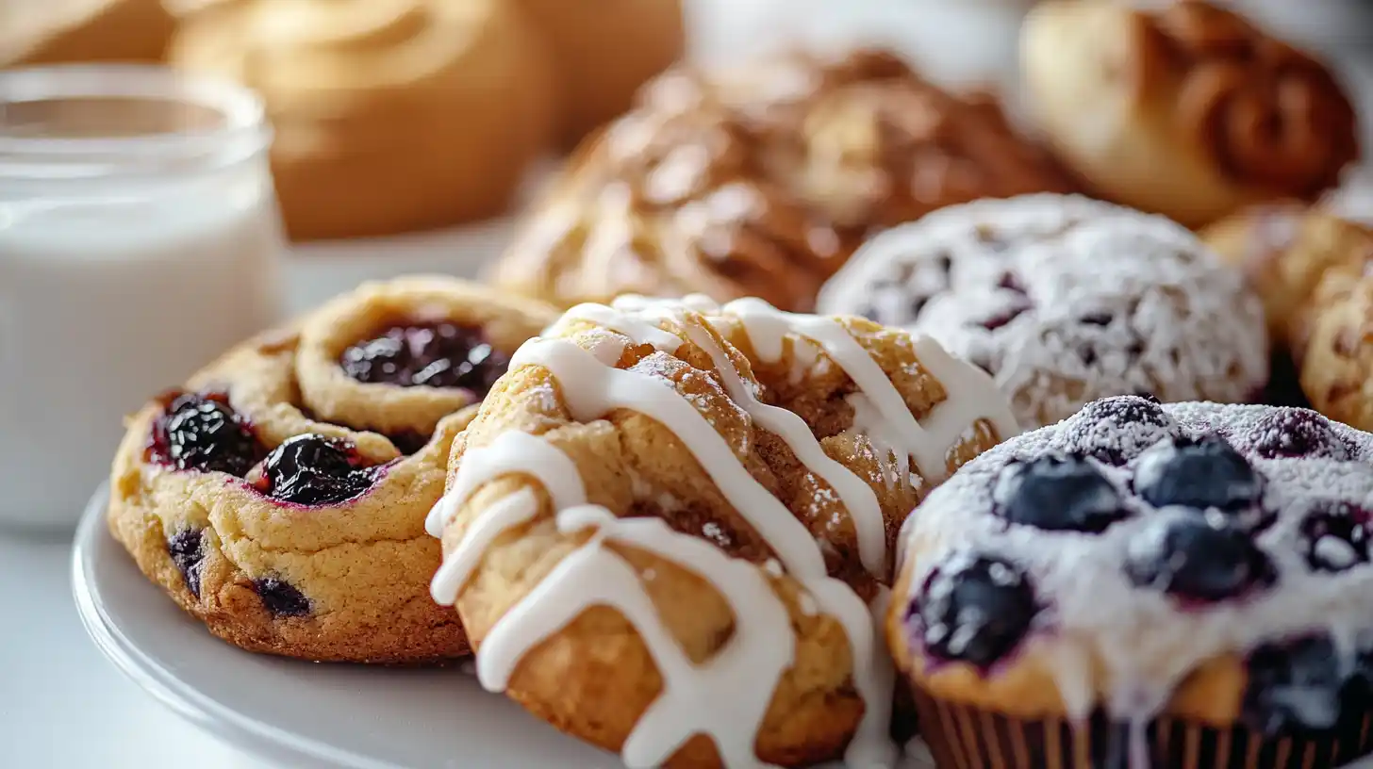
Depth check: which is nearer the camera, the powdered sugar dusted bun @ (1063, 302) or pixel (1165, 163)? The powdered sugar dusted bun @ (1063, 302).
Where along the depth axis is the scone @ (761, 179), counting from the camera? 42.8 cm.
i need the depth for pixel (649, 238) 41.3 cm.
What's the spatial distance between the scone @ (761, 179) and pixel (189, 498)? 16.0 cm.
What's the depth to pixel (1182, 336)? 33.7 cm.
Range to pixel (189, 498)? 31.0 cm.
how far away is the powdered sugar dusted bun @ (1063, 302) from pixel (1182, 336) 2.0 cm.
